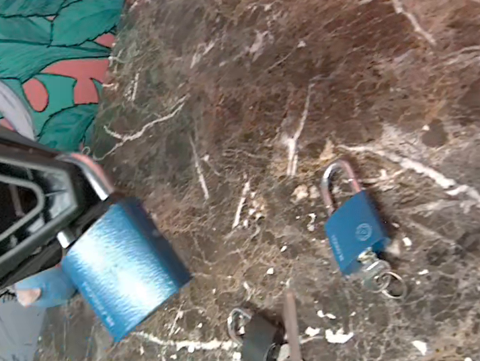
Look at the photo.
Operator: In this wrist-camera shot, is the keyed blue padlock at (355, 226) to the right or the left of the black padlock at (261, 336)?
Robot: Right
Operator: Is a gripper opening of 20 millimetres wide enough to fit around the keyed blue padlock at (355, 226)?
Robot: No
Operator: If the keyed blue padlock at (355, 226) were slid to the black padlock at (261, 336), which way would it move in the image, down or up?
Robot: Down
